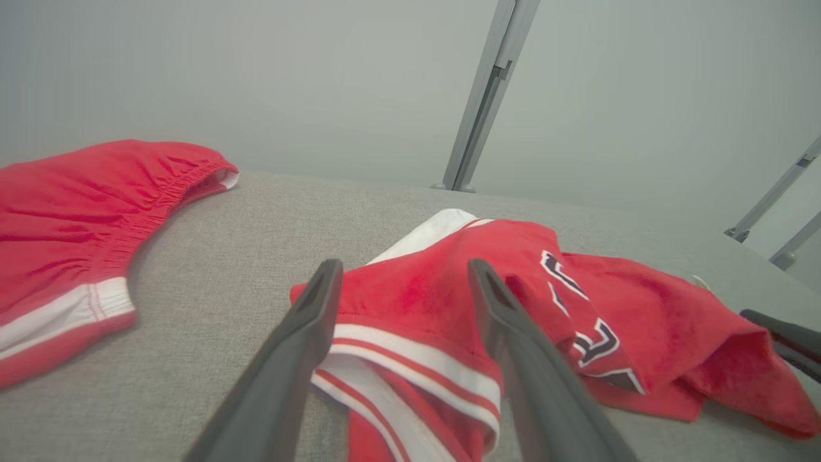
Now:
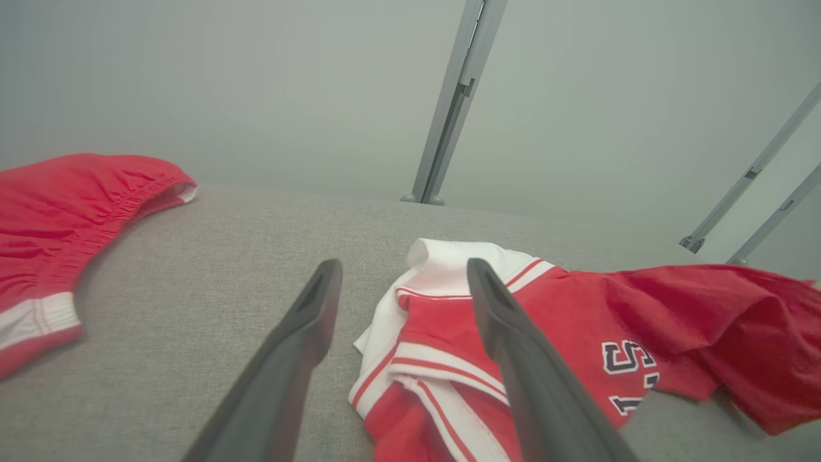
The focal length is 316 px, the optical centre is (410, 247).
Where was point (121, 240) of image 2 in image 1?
[168, 226]
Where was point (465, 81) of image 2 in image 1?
[502, 63]
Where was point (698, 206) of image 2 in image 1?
[744, 196]
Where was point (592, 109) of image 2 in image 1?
[635, 92]
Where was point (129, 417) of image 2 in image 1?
[188, 406]
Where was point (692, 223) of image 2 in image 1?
[736, 214]
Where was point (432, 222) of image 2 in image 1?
[474, 210]
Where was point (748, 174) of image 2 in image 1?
[800, 162]
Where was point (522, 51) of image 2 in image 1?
[563, 30]
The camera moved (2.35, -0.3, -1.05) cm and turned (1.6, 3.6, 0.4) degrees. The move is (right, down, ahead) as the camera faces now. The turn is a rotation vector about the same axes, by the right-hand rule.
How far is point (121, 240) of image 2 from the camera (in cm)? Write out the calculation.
Match in image 1: (168, 226)
Lens distortion: too large to triangulate
Depth ≈ 23.2 cm
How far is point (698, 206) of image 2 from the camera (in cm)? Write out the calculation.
Match in image 1: (744, 196)
Lens distortion: too large to triangulate
Depth ≈ 96.2 cm
